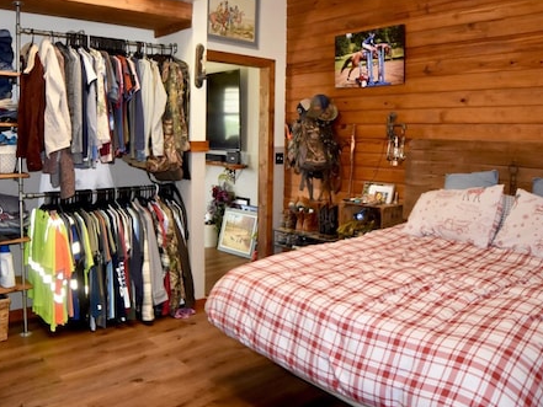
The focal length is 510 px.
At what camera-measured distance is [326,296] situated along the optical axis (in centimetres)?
225

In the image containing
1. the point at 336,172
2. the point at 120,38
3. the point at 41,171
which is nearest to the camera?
the point at 41,171

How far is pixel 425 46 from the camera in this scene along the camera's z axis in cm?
400

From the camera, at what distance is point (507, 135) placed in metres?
3.61

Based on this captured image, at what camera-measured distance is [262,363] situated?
3028 mm

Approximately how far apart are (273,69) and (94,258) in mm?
2633

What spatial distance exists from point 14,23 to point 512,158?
11.4ft

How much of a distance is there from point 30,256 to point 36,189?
52 centimetres

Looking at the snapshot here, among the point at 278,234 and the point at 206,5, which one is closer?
the point at 206,5

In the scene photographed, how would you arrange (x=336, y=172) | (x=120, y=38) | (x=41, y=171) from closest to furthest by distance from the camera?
(x=41, y=171)
(x=120, y=38)
(x=336, y=172)

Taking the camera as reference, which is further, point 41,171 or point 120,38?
point 120,38

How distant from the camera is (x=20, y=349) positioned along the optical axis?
10.0 feet

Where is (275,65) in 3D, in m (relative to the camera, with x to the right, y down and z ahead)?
(0.03, -1.35, 4.94)

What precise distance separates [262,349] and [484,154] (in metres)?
2.25

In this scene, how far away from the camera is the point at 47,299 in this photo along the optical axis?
3.18m

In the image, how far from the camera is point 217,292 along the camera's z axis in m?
2.61

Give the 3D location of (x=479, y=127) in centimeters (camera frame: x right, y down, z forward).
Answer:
(150, -55, 374)

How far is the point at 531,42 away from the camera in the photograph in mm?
3449

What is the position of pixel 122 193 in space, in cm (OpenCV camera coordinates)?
(-109, -7, 366)

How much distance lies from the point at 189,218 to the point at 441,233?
177 cm

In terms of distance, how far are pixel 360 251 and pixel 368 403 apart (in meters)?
1.18

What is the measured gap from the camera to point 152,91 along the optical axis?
3.44 m
